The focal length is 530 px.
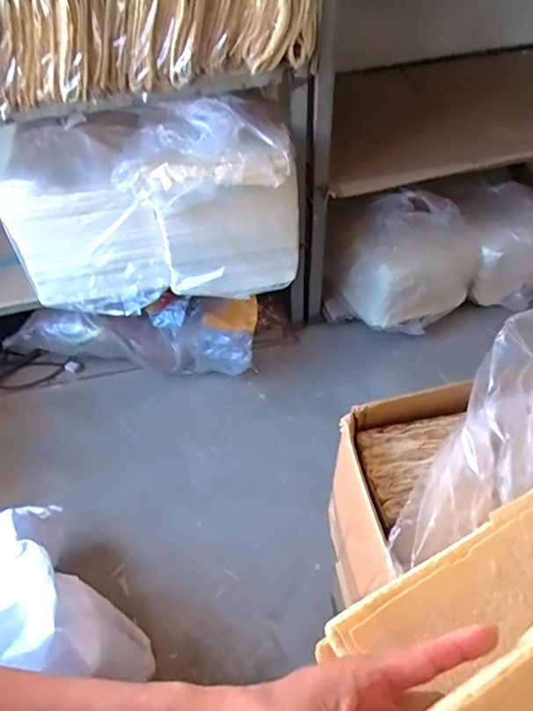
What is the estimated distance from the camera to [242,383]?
1599 mm

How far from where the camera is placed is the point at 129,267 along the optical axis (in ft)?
4.22

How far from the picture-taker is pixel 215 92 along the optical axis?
3.677ft

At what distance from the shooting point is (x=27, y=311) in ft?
4.51

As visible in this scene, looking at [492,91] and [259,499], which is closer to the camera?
[259,499]

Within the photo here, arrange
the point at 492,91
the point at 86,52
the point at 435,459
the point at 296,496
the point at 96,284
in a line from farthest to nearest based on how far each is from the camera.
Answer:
the point at 492,91
the point at 296,496
the point at 96,284
the point at 86,52
the point at 435,459

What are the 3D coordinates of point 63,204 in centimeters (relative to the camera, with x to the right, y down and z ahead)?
(-42.6, -31.7, 112.2)

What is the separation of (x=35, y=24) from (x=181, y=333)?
807mm

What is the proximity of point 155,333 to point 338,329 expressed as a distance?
57.4cm

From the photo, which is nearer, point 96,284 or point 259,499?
point 96,284

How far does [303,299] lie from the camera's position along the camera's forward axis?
5.524 ft

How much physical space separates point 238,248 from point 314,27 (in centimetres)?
48.3

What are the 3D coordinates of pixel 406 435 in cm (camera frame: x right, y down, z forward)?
(14.4, 8.1, 54.7)

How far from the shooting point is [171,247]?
1.25 meters

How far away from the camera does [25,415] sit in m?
1.56

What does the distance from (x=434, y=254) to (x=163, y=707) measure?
1.46 m

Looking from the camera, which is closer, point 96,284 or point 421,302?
point 96,284

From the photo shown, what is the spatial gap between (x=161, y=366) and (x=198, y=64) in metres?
0.81

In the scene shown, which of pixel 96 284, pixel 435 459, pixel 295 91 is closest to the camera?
pixel 435 459

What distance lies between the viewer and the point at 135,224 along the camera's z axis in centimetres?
120.0

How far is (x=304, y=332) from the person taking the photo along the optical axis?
5.720 ft

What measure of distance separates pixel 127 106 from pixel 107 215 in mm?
233

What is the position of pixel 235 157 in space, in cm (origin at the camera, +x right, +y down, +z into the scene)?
(-6.6, -42.0, 113.0)
